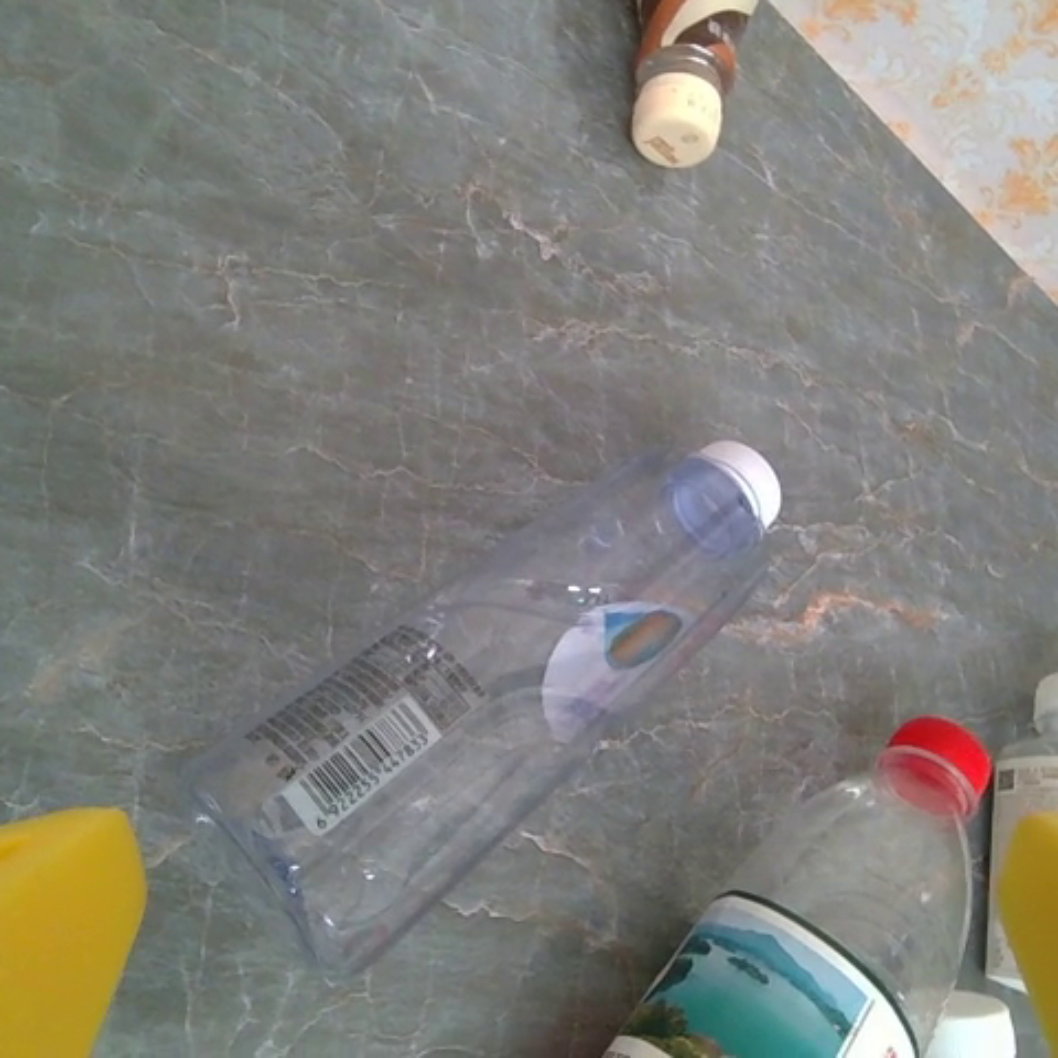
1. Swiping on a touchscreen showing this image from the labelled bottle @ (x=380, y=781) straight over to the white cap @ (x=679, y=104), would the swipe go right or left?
Right
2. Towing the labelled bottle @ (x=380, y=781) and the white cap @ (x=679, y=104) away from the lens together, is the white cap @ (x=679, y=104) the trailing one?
No
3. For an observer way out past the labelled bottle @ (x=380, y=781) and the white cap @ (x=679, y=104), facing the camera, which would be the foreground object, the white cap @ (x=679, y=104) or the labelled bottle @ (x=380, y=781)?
The white cap
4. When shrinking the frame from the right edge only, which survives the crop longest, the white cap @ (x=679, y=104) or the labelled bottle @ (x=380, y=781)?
The labelled bottle
